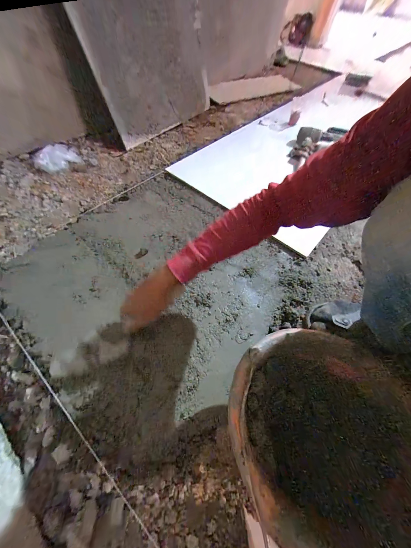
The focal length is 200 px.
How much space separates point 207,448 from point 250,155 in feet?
3.777

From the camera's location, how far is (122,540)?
0.315 m

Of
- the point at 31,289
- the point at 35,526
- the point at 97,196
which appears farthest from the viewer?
the point at 97,196

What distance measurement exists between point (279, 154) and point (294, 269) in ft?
2.697

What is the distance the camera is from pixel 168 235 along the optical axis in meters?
0.587

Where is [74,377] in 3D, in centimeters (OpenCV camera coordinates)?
(-25.1, 19.8, 37.6)

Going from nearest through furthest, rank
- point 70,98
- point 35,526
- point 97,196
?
point 35,526 → point 97,196 → point 70,98

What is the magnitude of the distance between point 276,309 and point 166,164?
0.788m

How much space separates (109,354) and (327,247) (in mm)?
657

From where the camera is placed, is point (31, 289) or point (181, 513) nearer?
point (181, 513)

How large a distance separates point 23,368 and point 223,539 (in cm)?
47.2

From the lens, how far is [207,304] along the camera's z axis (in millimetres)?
477

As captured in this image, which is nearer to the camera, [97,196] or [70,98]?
[97,196]

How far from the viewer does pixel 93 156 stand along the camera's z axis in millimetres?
831

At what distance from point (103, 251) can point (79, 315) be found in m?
0.186

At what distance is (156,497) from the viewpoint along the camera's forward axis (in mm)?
332

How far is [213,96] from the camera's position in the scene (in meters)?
1.159

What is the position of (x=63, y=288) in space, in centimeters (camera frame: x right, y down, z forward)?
(-35.2, 3.6, 48.7)

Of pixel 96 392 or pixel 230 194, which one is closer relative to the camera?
pixel 96 392

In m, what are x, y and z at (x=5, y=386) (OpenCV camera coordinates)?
(-0.428, 0.241, 0.422)

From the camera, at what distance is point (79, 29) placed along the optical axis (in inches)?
24.12

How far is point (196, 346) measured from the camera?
428mm

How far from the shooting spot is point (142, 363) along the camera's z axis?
1.326 ft
